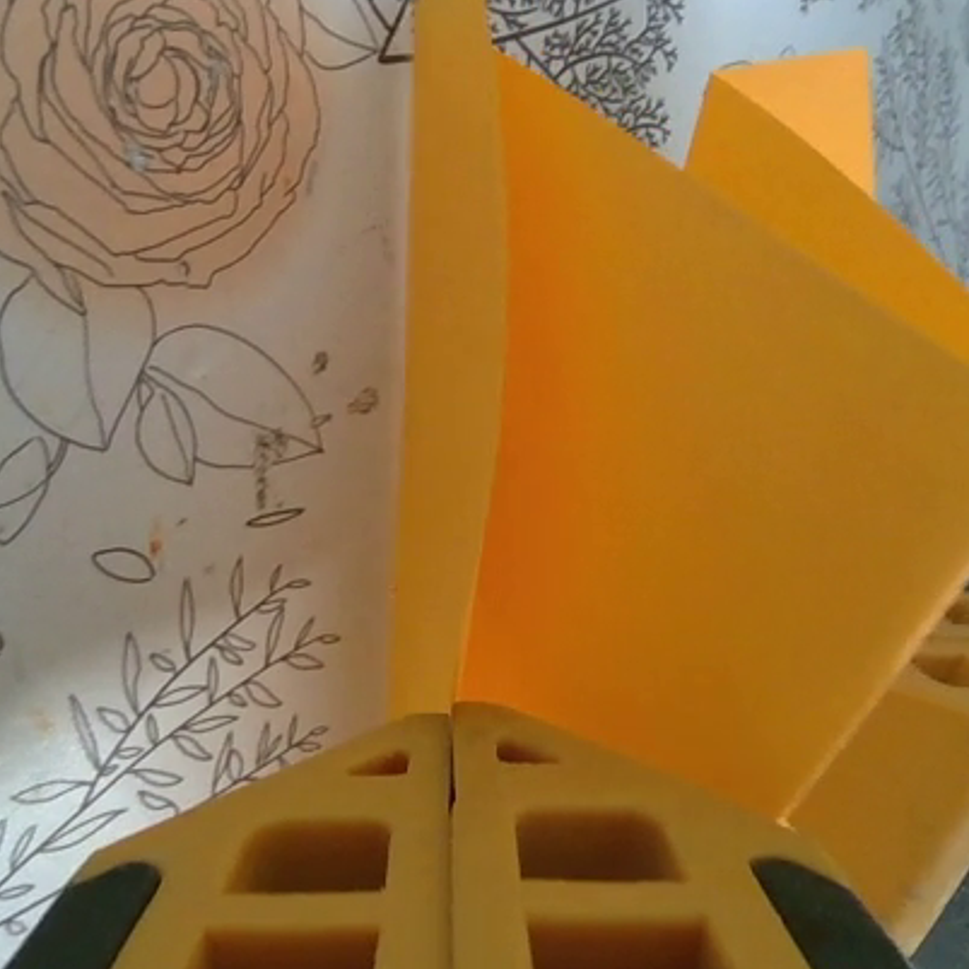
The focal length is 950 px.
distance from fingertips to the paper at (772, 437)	4.4 cm
